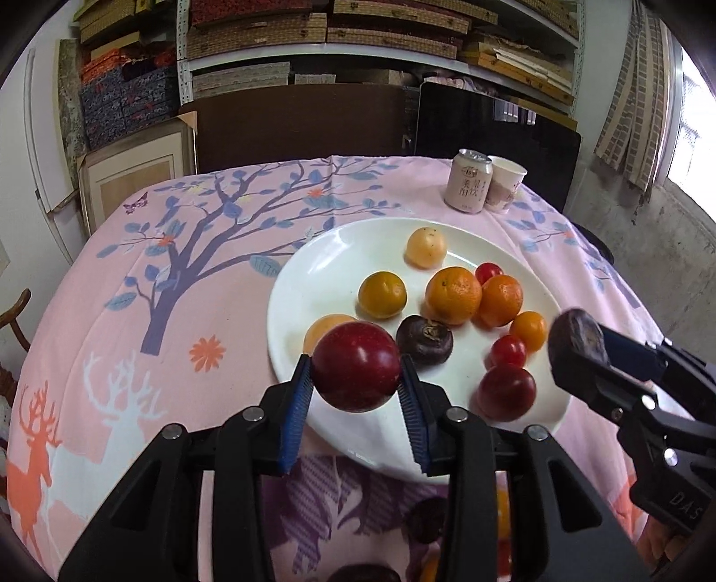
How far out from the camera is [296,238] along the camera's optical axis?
307 millimetres

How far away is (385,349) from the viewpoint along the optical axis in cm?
10.6

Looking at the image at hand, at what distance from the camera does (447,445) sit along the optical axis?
2.64 inches

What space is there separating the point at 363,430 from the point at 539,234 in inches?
15.55

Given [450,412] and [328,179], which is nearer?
[450,412]

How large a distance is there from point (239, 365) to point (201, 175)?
0.448 meters

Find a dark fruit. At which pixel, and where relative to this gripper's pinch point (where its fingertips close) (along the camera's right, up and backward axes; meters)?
[424,339], offset (0.049, 0.004, -0.055)

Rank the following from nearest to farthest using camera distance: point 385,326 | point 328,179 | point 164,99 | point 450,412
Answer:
point 450,412, point 385,326, point 328,179, point 164,99

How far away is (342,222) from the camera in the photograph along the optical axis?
33.6 centimetres

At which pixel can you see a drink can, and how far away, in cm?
(468, 186), 35.9 cm

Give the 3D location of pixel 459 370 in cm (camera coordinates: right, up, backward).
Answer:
(8.1, -5.8, -19.4)

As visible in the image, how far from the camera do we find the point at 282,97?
807 mm

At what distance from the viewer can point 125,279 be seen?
24.5 centimetres

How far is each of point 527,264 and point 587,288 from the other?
96mm

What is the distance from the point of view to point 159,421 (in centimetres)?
14.9

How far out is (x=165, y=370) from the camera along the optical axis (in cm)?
18.0

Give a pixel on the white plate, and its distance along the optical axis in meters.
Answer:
(309, 287), 0.224 meters

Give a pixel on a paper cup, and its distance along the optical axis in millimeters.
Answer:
(506, 181), 359 millimeters

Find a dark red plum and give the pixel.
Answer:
(357, 366)

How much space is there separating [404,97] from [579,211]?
1.170 meters

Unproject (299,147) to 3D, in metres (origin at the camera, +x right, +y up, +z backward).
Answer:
(-0.211, 0.571, -0.940)

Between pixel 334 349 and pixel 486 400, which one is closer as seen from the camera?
pixel 334 349
